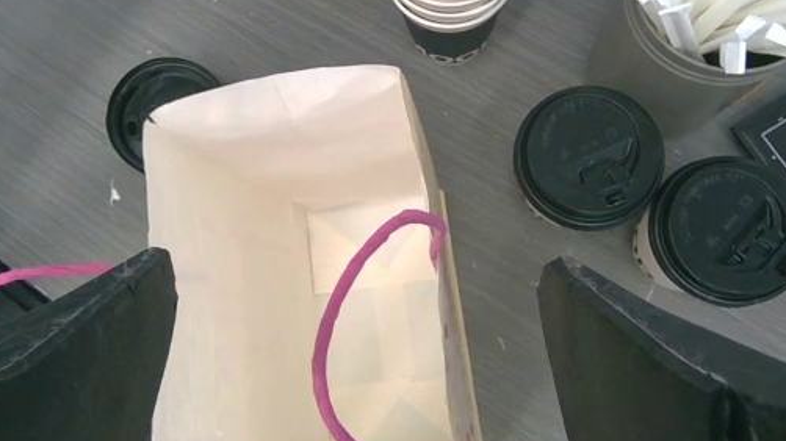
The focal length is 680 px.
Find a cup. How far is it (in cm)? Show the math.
Pixel: (721, 249)
Edge pixels: (703, 298), (749, 160)
Size in pixels = √((749 - 703)² + (298 - 160)²) = 145 px
Real size ≈ 8.6 cm
Distance from the camera = focal length × real size / size in pixels = 680 × 8.6 / 145 = 40.3 cm
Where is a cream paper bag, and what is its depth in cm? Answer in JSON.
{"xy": [287, 160], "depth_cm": 37.4}
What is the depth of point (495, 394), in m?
0.50
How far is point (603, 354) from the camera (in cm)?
11.0
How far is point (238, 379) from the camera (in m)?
0.32
